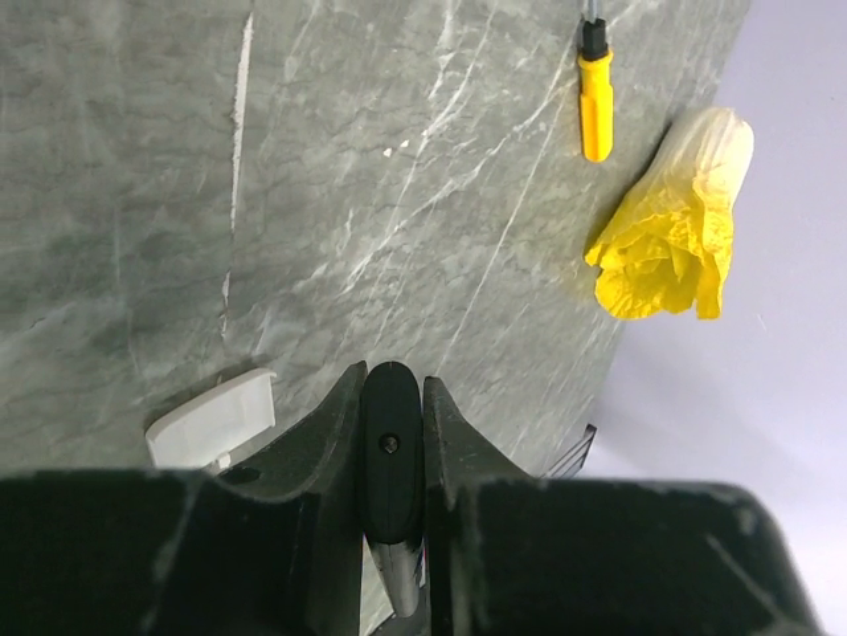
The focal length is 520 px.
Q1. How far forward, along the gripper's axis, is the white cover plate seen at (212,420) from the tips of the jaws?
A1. Looks like 0.3 in.

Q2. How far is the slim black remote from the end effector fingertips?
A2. 2.5 in, roughly.

